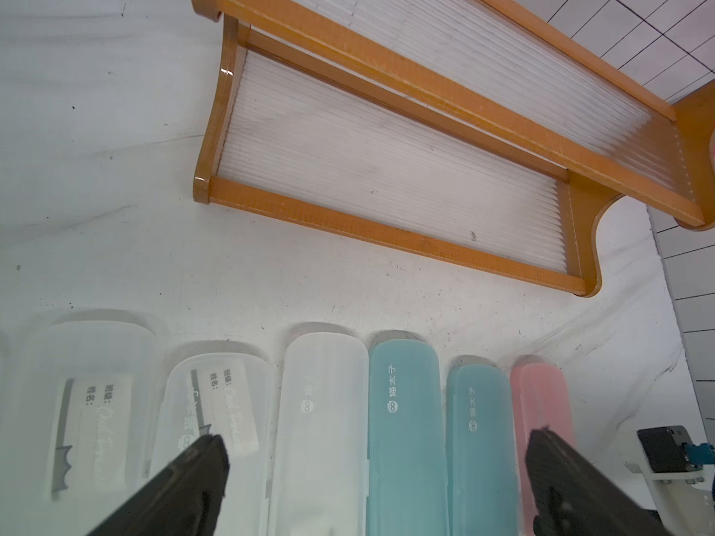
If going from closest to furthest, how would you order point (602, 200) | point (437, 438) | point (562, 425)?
point (437, 438)
point (562, 425)
point (602, 200)

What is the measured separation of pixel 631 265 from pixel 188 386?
2.212ft

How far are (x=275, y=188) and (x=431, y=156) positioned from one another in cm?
20.4

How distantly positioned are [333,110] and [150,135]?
0.182m

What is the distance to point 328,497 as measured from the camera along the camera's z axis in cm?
26.7

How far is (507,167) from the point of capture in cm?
45.1

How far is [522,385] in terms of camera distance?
0.363 metres

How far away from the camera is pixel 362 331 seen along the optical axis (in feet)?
1.038

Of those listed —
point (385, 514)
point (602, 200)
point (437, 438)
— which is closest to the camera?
point (385, 514)

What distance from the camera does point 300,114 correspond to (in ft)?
1.119

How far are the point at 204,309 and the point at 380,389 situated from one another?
0.166m

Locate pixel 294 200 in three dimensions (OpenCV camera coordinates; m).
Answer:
(-0.058, -0.059, 0.297)

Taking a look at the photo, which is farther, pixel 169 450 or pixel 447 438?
pixel 447 438

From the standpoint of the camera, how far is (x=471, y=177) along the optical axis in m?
0.419

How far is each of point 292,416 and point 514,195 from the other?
0.387m

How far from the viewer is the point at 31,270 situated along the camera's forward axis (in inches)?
9.02

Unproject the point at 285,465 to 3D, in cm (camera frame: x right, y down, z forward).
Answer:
(-5.8, 14.8, 25.9)

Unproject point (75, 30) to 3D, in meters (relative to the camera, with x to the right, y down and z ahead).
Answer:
(-0.244, -0.193, 0.280)

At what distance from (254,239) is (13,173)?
0.172 metres

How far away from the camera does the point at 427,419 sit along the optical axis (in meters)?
0.302

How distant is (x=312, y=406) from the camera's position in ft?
0.894

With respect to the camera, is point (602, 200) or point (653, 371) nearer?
point (602, 200)
